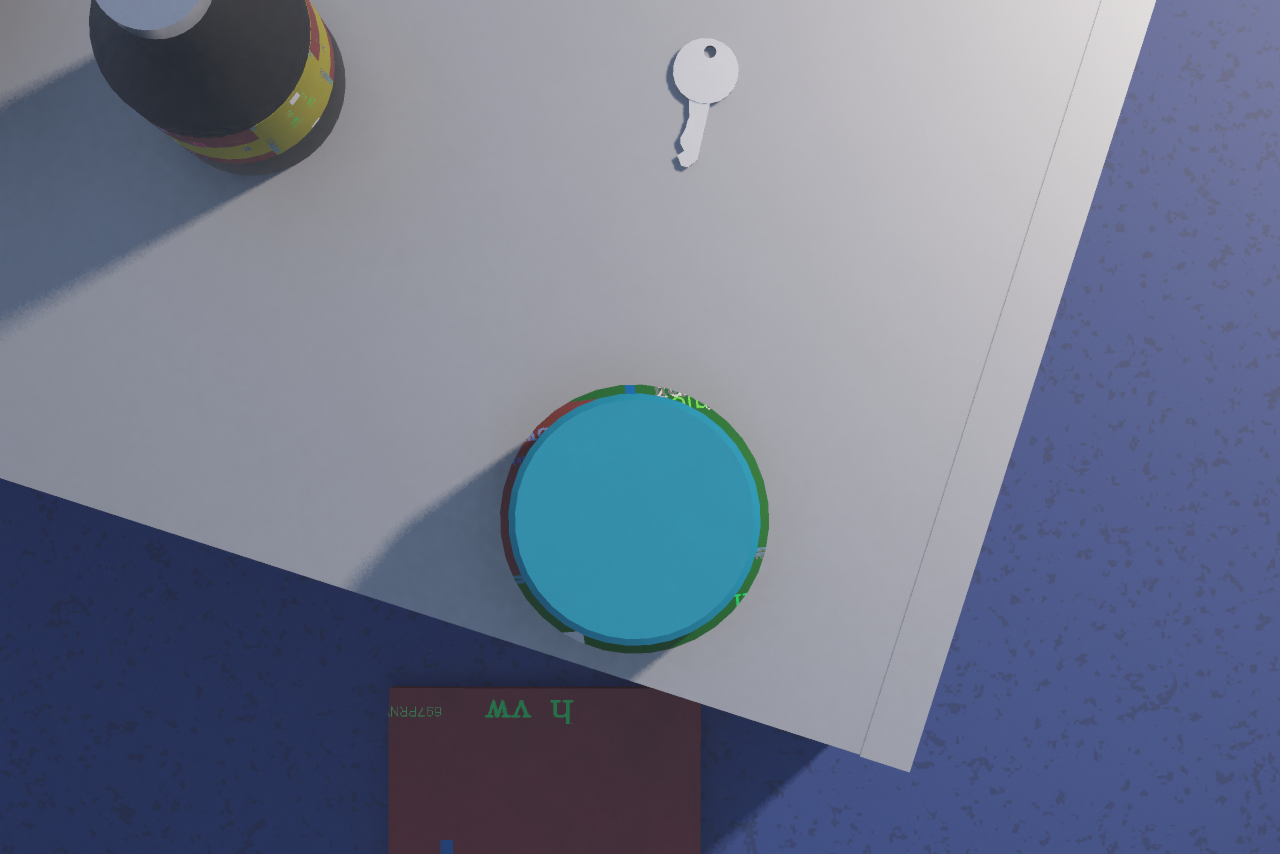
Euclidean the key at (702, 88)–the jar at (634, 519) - 0.17 m
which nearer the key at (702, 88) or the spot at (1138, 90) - the key at (702, 88)
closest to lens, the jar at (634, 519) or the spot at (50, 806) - the jar at (634, 519)
